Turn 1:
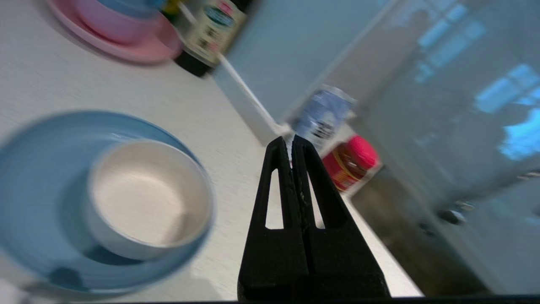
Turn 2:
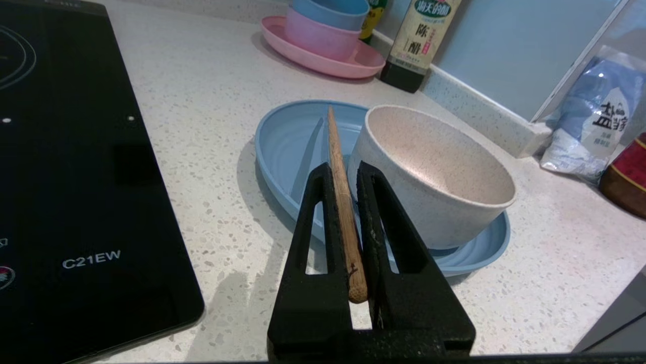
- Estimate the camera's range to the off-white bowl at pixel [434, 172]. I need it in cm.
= 29.0
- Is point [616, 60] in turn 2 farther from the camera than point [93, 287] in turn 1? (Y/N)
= Y.
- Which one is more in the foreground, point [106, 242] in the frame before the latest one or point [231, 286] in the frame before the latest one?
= point [106, 242] in the frame before the latest one
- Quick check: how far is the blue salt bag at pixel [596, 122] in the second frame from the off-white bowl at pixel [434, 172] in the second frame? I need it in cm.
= 30.0
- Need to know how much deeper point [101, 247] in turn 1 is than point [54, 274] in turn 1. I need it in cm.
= 4.1
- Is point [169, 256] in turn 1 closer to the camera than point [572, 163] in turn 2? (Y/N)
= Y.
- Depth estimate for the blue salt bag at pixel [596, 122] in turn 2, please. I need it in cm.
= 42.4
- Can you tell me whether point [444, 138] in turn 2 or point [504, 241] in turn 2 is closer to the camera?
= point [504, 241] in turn 2
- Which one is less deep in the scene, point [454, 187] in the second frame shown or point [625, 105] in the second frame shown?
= point [454, 187] in the second frame shown
